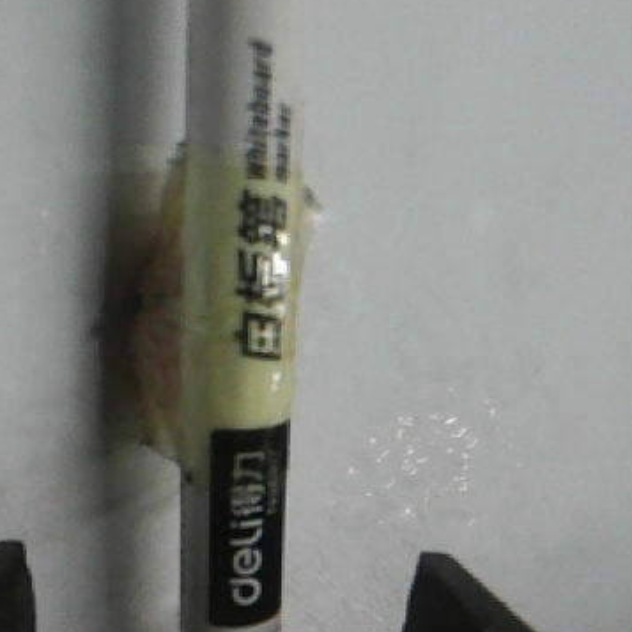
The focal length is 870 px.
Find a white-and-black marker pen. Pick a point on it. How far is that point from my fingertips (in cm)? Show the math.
Where the fingertips would meet: at (217, 611), depth ≈ 11.6 cm
White-and-black marker pen: at (241, 418), depth ≈ 11.4 cm
Ahead = object depth - fingertip depth = 11.4 - 11.6 = -0.2 cm
Right of the fingertips ≈ 0.3 cm
Down from the fingertips ≈ -2.6 cm
Distance = √(ahead² + right² + down²) = √((-0.2)² + 0.3² + (-2.6)²) = 2.6 cm
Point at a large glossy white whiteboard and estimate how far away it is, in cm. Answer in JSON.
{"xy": [574, 206], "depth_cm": 18.8}
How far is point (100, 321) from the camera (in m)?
0.125
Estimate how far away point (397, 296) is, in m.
0.158
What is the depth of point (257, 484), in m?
0.116
